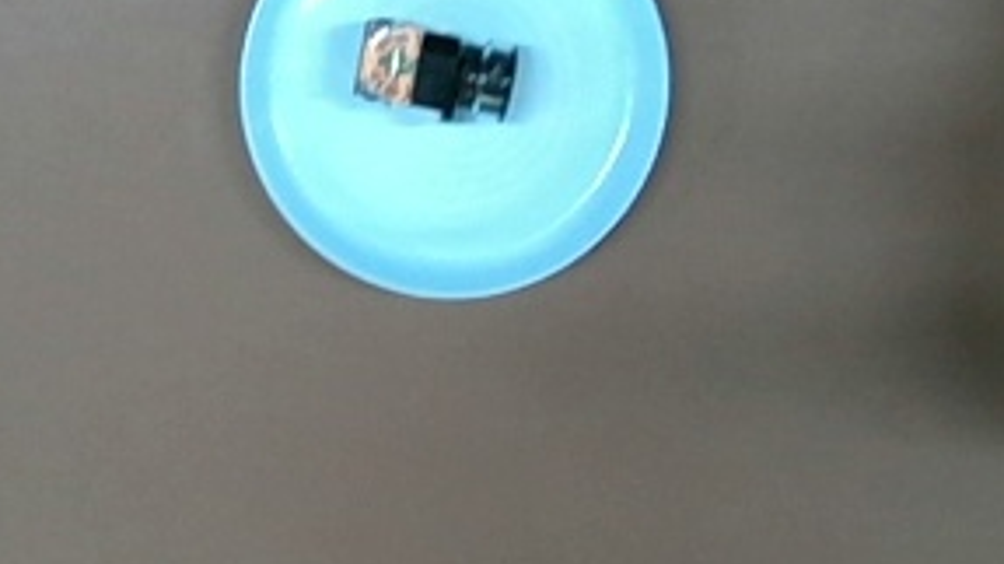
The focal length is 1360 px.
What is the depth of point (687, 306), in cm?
61.6
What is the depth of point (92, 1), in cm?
61.6
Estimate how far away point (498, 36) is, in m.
0.601
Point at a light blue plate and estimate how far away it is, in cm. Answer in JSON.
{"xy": [467, 208], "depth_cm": 61.3}
